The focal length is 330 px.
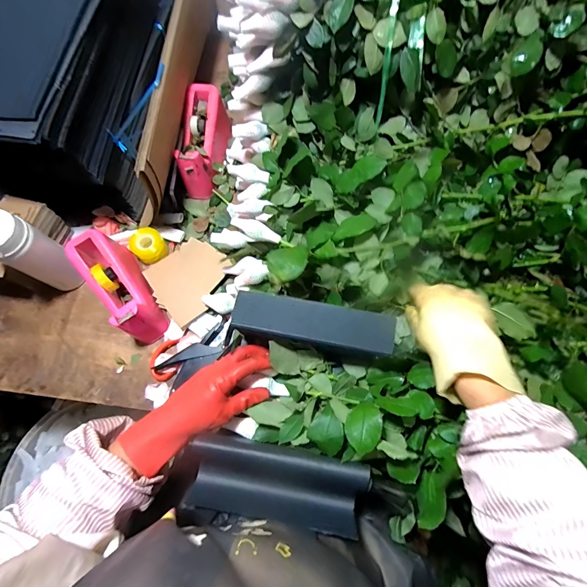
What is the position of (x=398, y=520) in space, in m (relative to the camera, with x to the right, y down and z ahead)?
(0.159, 0.345, 0.501)

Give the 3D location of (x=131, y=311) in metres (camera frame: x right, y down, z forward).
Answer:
(-0.261, 0.029, 0.534)

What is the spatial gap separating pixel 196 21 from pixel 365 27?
0.46 metres

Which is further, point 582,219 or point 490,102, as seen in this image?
point 490,102

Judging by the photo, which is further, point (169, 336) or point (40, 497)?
point (169, 336)

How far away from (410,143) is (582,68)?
261mm

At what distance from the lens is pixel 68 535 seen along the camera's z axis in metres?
0.33

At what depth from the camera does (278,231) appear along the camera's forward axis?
24.00 inches

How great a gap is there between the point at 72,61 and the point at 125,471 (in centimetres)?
56.6

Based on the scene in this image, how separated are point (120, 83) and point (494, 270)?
72.4cm

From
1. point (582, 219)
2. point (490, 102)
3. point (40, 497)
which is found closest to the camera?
point (40, 497)

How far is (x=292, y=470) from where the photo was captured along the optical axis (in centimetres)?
38.6

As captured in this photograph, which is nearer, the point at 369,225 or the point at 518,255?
the point at 369,225

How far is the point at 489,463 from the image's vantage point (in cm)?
32.8

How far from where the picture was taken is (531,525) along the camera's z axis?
11.10 inches

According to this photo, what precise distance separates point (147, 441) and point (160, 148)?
457 millimetres

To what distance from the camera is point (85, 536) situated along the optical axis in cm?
34.1

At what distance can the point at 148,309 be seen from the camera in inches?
22.55

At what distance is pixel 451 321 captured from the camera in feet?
1.29

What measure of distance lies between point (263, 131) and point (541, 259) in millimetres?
533

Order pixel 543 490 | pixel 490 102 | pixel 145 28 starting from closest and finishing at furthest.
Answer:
pixel 543 490, pixel 490 102, pixel 145 28

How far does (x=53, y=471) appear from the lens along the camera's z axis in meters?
0.36

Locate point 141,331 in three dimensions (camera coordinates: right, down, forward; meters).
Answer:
(-0.273, 0.069, 0.590)
